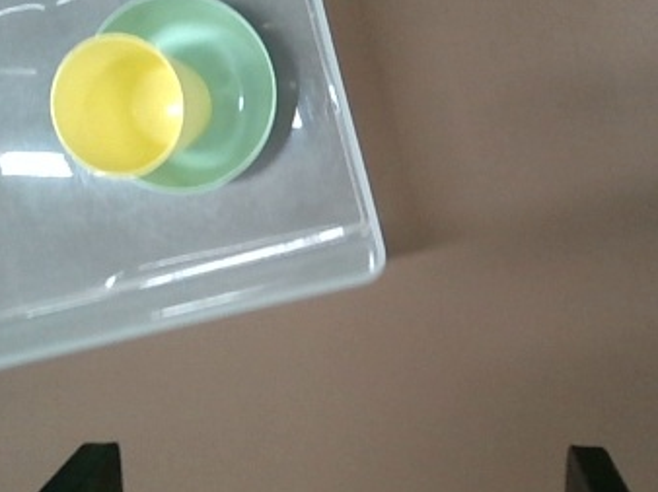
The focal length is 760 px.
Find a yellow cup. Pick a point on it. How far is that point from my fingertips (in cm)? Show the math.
Where the fingertips would meet: pixel (344, 491), depth: about 16.4 cm
Yellow cup: pixel (127, 105), depth: about 46.3 cm
Forward = object depth - fingertip depth = 46.3 - 16.4 = 29.9 cm
Right of the fingertips: about -15.2 cm
Down from the fingertips: about -12.4 cm
Distance = sqrt(forward^2 + right^2 + down^2) = sqrt(29.9^2 + (-15.2)^2 + (-12.4)^2) = 35.8 cm
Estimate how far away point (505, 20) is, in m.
0.486
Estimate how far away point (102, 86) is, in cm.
44.2
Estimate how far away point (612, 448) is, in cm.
52.0
